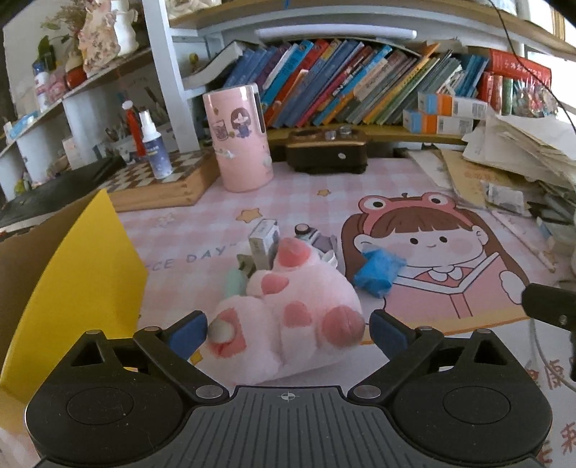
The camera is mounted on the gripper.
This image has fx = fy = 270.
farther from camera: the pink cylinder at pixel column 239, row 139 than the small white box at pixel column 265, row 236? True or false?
True
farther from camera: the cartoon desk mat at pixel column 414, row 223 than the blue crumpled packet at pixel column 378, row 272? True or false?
True
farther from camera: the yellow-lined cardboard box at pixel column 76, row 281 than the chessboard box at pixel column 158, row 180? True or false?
False
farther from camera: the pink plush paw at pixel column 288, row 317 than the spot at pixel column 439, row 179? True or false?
False
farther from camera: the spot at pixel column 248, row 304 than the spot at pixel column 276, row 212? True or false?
False
